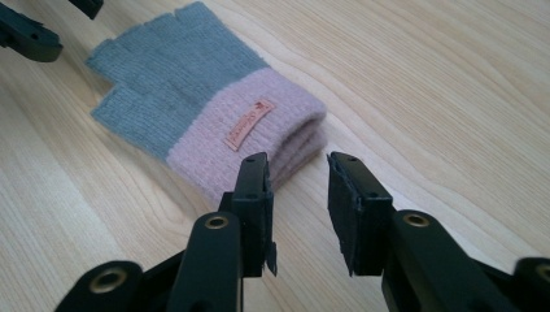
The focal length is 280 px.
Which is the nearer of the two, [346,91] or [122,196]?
[122,196]

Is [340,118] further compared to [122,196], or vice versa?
[340,118]

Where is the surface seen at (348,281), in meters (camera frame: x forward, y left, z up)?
(0.151, -0.040, -0.068)

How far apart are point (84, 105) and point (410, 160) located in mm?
223

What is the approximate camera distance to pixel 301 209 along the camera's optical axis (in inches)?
6.57

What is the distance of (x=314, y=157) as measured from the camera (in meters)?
0.18

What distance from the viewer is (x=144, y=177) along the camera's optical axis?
0.569 feet

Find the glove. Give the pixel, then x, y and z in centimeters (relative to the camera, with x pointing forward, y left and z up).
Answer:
(188, 98), at (18.1, 5.5, 3.7)

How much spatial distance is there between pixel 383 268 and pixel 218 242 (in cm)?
4.6

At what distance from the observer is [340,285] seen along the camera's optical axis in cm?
15.1

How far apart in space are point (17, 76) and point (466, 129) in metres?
0.32

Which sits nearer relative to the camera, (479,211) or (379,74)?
(479,211)

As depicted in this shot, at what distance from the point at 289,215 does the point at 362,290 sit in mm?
55

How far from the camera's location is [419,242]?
62 mm

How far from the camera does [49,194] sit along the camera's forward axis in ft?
0.55

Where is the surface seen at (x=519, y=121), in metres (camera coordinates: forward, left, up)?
(0.194, -0.169, 0.024)

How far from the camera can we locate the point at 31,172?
17.5cm

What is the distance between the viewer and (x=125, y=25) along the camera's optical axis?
22.5 cm
